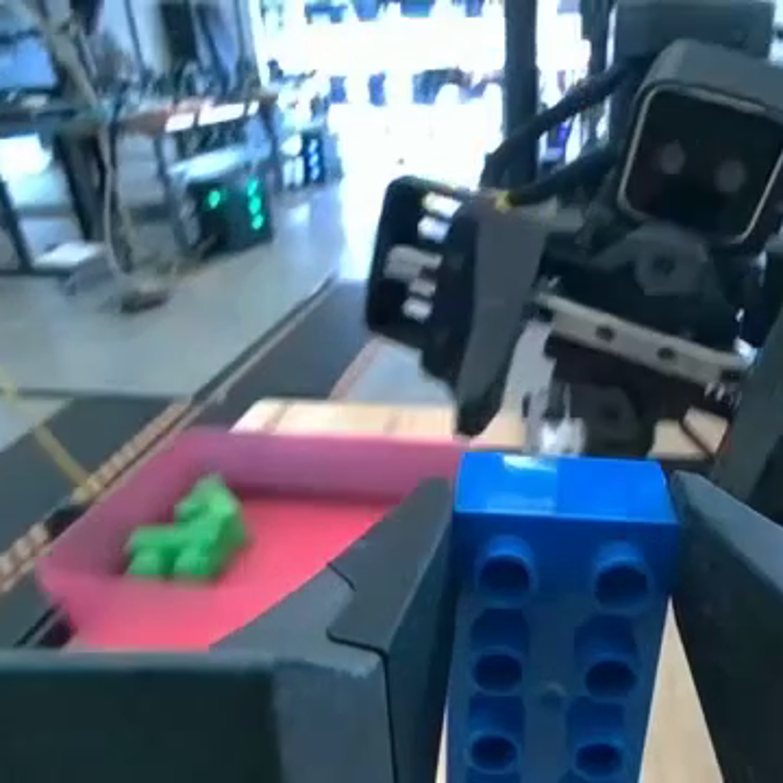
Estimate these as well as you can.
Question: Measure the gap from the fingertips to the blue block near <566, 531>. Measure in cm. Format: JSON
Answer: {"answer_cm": 1.5}

